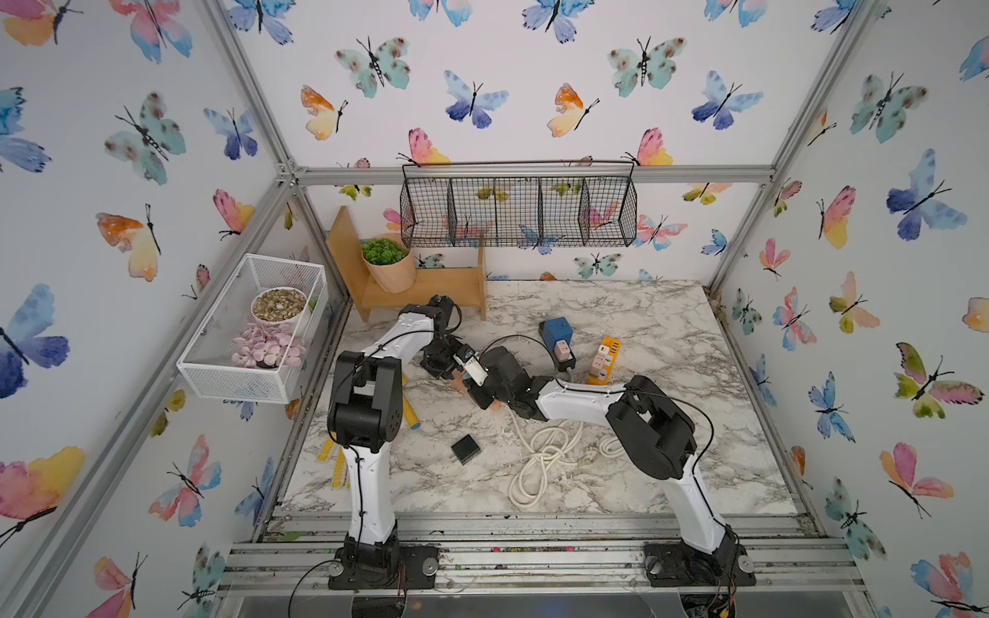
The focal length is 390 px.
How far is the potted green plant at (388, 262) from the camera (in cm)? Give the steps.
Edge pixels: (388, 233), (388, 292)
Physical span ≈ 16.6 cm
Apparent span = 292 − 233 = 59 px
Distance from the camera = focal length × physical span ÷ apparent span = 390 × 16.6 ÷ 59 = 109.7 cm
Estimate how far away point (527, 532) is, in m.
0.82
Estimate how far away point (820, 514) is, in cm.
85.5
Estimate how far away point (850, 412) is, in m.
0.77
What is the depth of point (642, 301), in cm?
120.2
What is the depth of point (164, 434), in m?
0.63
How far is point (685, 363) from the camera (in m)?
1.05
